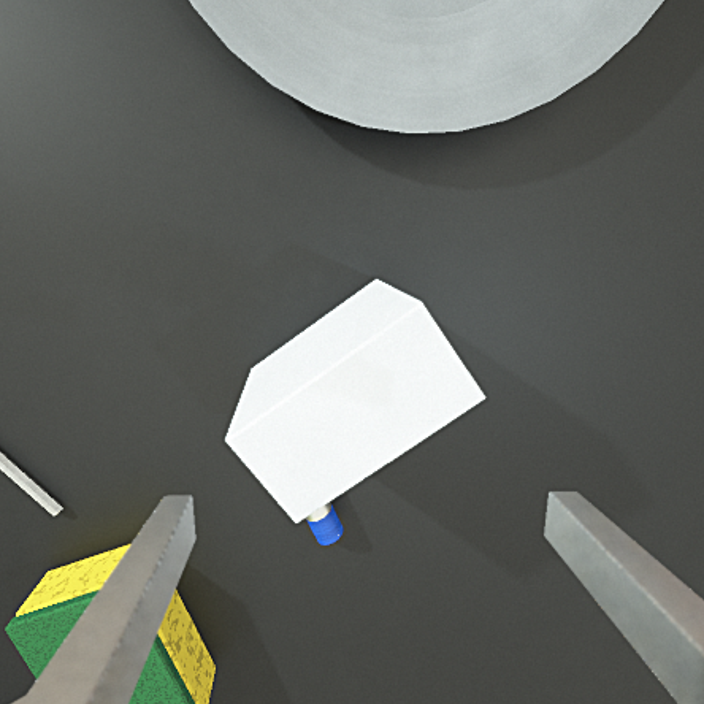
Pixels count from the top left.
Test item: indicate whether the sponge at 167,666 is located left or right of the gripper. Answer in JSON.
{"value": "left"}
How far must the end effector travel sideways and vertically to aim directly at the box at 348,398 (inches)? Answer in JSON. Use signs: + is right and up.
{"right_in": 0.0, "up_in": 0.3}
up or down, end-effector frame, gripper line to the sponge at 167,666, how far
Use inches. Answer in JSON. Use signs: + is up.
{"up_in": -5.5}
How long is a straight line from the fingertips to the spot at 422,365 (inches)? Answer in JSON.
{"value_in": 2.1}
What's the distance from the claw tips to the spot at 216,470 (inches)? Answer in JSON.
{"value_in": 5.8}
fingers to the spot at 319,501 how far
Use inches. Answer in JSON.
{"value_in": 2.2}
